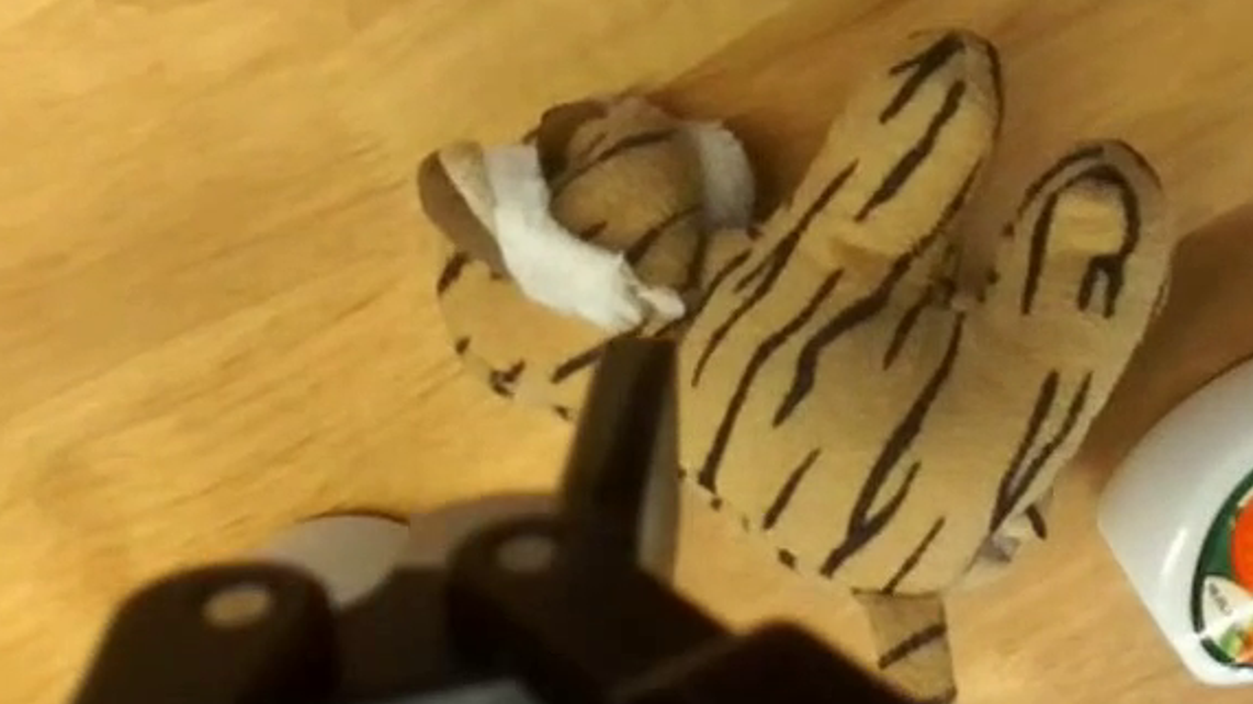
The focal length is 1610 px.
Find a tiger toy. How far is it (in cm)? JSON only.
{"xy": [898, 382], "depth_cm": 26.8}
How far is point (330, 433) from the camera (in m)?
0.34
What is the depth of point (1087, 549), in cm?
36.5
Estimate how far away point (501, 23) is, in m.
0.32
